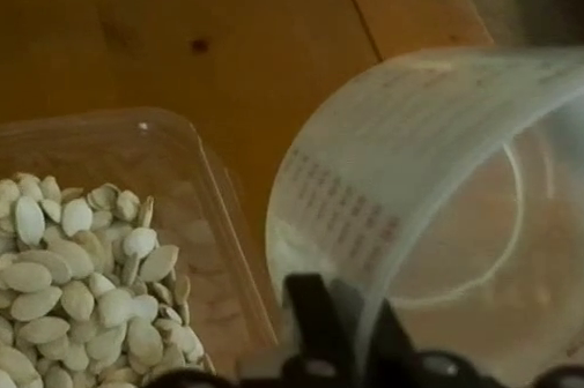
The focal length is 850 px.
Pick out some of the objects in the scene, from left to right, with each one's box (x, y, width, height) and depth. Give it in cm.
pumpkin seed: [9, 286, 55, 36], 32.9 cm
pumpkin seed: [17, 316, 54, 29], 32.6 cm
pumpkin seed: [60, 199, 34, 39], 35.4 cm
pumpkin seed: [61, 279, 35, 42], 33.2 cm
pumpkin seed: [139, 245, 40, 37], 36.5 cm

